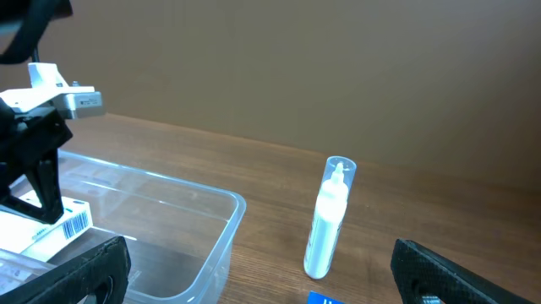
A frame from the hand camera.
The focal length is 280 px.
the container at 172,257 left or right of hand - left
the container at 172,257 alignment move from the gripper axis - left by 11 centimetres, down by 17 centimetres
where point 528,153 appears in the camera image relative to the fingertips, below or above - above
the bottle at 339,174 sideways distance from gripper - right by 7 centimetres
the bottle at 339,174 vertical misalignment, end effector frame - down by 6 centimetres
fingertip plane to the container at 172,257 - 16 centimetres
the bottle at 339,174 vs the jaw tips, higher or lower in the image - higher
